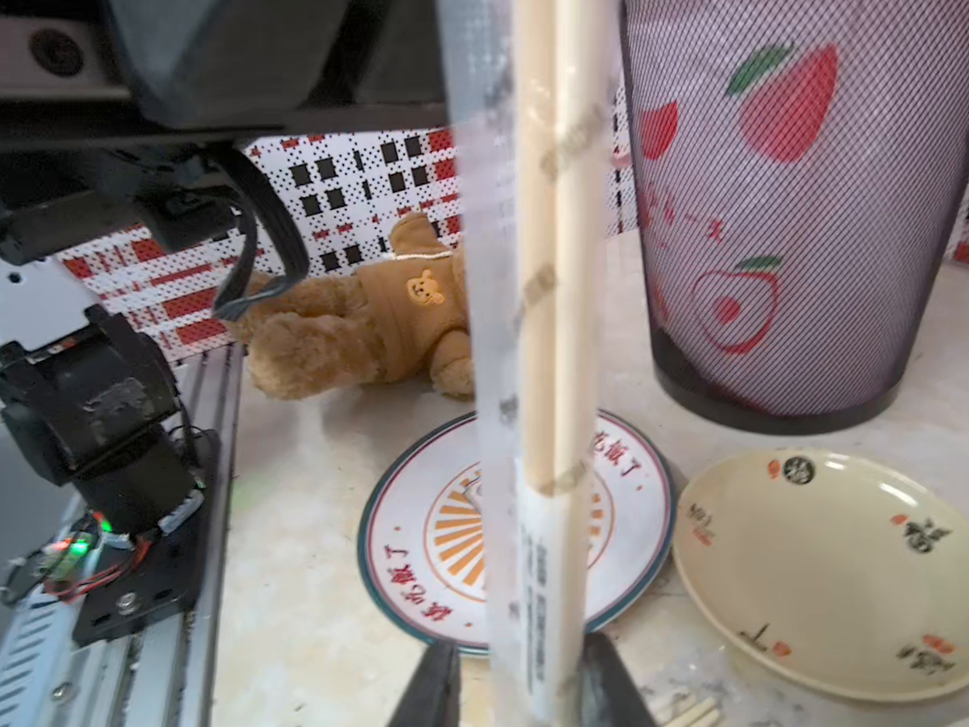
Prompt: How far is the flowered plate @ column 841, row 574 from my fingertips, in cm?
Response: approximately 26.2 cm

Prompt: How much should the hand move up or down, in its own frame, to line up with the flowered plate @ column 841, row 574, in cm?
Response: down 12.4 cm

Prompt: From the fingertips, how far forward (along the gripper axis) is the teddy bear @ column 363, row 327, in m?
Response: approximately 0.384 m

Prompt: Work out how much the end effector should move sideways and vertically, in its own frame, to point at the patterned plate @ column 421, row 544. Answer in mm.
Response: left 60 mm / down 150 mm

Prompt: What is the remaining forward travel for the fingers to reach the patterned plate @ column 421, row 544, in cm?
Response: approximately 19.6 cm

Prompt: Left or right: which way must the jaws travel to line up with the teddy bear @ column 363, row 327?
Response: left

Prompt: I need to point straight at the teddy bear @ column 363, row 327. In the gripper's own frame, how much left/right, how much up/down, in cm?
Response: left 13.8 cm / down 8.2 cm

